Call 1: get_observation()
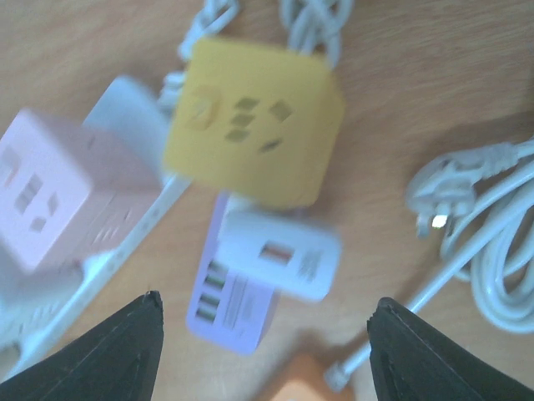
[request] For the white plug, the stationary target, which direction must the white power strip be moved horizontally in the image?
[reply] right
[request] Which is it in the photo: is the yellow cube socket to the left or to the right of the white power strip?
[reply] right
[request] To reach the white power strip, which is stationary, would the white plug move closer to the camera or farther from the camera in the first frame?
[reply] farther
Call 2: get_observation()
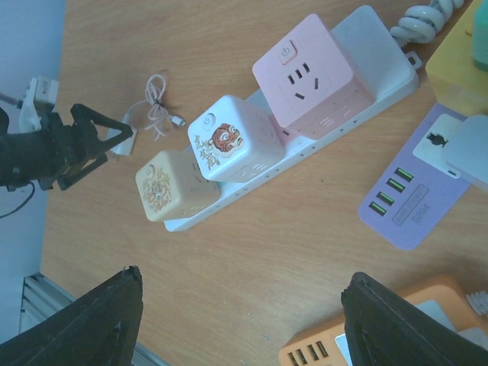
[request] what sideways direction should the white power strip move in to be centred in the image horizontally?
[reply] left
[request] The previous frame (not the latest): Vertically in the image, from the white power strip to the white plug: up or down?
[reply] down
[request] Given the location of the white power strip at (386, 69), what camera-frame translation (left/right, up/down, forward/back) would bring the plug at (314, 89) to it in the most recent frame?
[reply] right by 62 millimeters, up by 24 millimeters, forward by 28 millimeters
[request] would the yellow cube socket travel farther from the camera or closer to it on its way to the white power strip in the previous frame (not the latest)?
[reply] farther
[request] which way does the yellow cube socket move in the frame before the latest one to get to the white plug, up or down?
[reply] down
